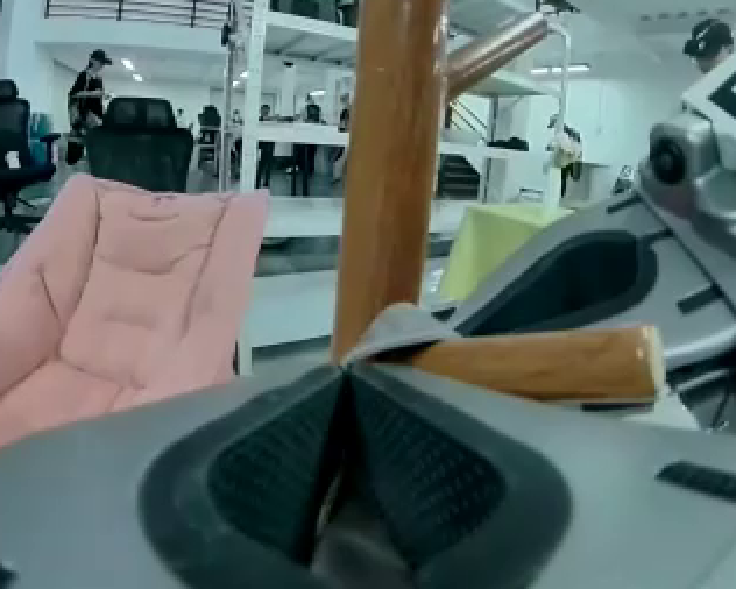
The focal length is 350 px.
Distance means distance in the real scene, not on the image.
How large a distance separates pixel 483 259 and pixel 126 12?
22.023 ft

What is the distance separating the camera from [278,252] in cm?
208.3

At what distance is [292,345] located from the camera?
1589 mm

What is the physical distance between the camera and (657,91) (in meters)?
3.617

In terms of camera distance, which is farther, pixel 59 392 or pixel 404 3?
pixel 59 392

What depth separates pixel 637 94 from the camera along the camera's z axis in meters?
3.876

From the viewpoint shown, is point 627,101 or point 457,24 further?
point 627,101

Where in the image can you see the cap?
(394, 334)

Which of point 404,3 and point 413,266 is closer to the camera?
point 404,3

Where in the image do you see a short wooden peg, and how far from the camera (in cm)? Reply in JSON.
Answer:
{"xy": [539, 364], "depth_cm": 8.4}

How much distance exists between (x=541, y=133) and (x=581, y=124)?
89.1cm

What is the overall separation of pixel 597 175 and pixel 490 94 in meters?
3.842

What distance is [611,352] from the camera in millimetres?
92

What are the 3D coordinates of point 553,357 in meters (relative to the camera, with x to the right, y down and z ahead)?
(0.044, 0.017, 0.083)

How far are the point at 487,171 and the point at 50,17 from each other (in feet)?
23.284

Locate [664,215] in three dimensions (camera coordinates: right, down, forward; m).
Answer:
(0.112, -0.023, 0.110)

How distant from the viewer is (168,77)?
481.8cm

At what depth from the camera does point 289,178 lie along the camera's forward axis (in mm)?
3583

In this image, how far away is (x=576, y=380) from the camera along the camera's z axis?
84mm
